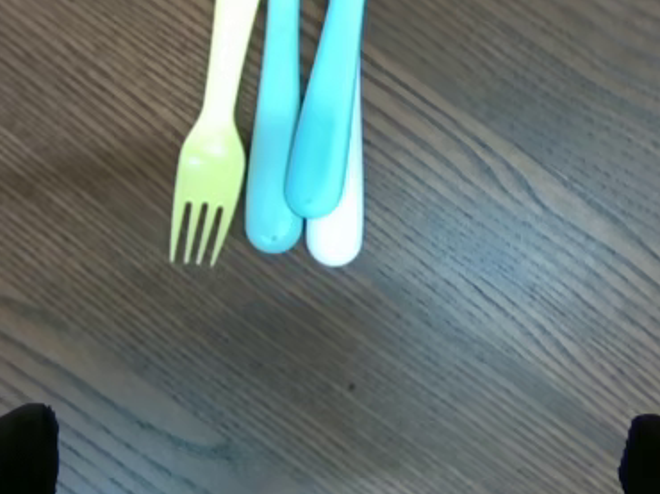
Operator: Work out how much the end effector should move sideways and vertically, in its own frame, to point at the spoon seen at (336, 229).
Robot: Left: 3 millimetres; down: 25 millimetres
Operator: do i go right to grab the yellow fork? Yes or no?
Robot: No
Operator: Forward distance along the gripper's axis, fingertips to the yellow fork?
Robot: 140 millimetres
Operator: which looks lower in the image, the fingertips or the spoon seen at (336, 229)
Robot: The fingertips
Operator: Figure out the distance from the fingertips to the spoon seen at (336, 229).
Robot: 132 millimetres
